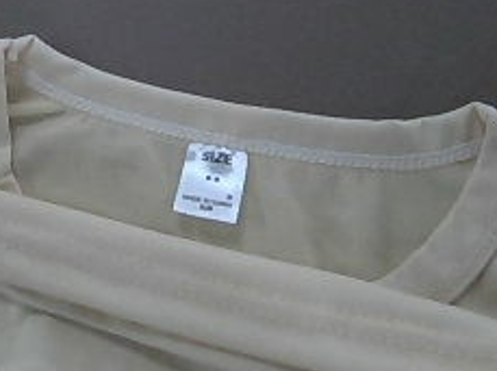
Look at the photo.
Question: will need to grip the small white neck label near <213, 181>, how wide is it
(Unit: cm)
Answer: roughly 2.1 centimetres

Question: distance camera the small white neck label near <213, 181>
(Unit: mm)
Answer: roughly 329 millimetres

